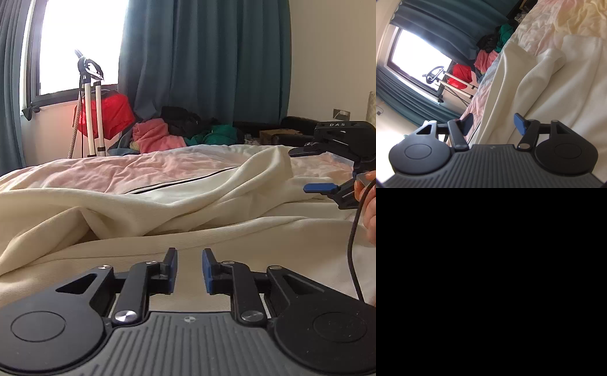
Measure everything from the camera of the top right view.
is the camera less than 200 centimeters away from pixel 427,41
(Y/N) Y
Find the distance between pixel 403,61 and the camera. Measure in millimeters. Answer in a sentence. The camera sees pixel 403,61 at a depth of 1391 millimeters.
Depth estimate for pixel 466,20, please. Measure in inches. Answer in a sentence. Pixel 466,20 sits 48.4 inches from the camera.
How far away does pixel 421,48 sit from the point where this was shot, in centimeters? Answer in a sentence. Measured from the camera, pixel 421,48 is 137.8 centimeters away.
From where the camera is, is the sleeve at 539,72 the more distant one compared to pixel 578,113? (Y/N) Y
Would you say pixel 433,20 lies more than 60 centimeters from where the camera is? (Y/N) Y
